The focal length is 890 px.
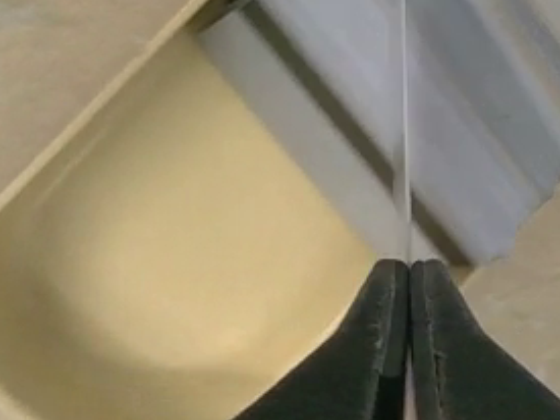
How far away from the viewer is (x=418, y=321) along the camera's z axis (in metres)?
0.111

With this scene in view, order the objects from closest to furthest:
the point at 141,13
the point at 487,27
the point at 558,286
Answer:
the point at 487,27 < the point at 141,13 < the point at 558,286

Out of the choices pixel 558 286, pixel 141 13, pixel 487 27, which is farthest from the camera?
pixel 558 286

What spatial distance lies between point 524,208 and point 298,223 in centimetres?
7.2

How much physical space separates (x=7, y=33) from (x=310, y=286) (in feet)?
0.352

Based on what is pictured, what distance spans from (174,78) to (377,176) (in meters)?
0.066

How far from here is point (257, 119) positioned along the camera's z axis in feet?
0.825

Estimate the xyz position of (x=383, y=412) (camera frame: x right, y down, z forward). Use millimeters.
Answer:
(10, 19, 83)

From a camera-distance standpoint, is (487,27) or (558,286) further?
(558,286)

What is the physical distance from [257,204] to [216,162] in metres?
0.017

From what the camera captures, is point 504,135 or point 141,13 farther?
point 141,13

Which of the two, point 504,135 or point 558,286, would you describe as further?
point 558,286

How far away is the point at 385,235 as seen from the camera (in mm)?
238

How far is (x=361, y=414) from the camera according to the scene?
0.083 meters

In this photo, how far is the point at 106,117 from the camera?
0.798ft

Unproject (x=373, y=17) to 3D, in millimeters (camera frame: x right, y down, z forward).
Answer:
(22, -44, 200)

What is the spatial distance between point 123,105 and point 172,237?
3.9 cm

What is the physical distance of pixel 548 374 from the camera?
288mm

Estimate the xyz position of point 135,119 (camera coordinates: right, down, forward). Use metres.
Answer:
(-0.038, -0.025, 0.248)

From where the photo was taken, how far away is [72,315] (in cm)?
25.4

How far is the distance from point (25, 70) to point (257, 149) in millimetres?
64

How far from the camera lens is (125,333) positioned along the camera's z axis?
26.0 centimetres

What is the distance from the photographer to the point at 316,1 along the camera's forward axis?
0.652 ft
